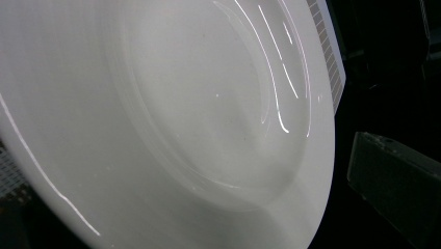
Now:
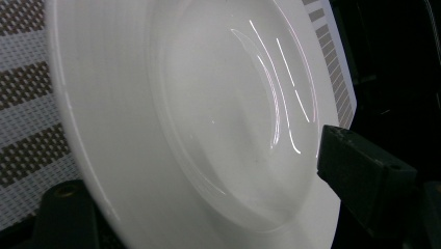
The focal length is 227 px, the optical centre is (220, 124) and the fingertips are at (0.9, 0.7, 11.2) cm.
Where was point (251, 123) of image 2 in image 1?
[239, 100]
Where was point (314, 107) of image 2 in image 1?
[306, 82]
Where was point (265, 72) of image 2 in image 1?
[251, 41]
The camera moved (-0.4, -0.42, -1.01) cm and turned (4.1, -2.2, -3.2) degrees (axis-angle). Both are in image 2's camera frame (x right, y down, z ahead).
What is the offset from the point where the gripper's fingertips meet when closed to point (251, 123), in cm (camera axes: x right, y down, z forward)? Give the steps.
In image 1: (239, 100)
Lens distortion: small
Without the rotation = (239, 100) rotated by (-4.1, 2.2, 3.2) degrees = (249, 118)
Parallax in y = 118 − 123 = -5 px, too small to triangulate
Depth ≈ 15.6 cm
Right of the camera = (x − centre x) × depth ÷ focal length = (251 − 220) × 15.6 ÷ 227 = 2.1 cm
Down from the camera = (y − centre y) × depth ÷ focal length = (123 − 124) × 15.6 ÷ 227 = -0.1 cm
Offset = (right, down, depth) − fingertips = (2.1, -0.1, 15.6) − (0.9, 0.7, 11.2) = (1.2, -0.8, 4.4) cm
Is that point where the fingertips would close? no
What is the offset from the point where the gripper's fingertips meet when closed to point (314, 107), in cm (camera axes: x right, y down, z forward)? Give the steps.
In image 1: (306, 82)
Lens distortion: small
Without the rotation = (306, 82) rotated by (-4.1, 2.2, 3.2) degrees = (317, 103)
Parallax in y = 103 − 107 = -4 px, too small to triangulate
Depth ≈ 18.9 cm
Right of the camera = (x − centre x) × depth ÷ focal length = (314 − 220) × 18.9 ÷ 227 = 7.8 cm
Down from the camera = (y − centre y) × depth ÷ focal length = (107 − 124) × 18.9 ÷ 227 = -1.4 cm
Offset = (right, down, depth) − fingertips = (7.8, -1.4, 18.9) − (0.9, 0.7, 11.2) = (6.9, -2.1, 7.7) cm
Is that point where the fingertips would close? no
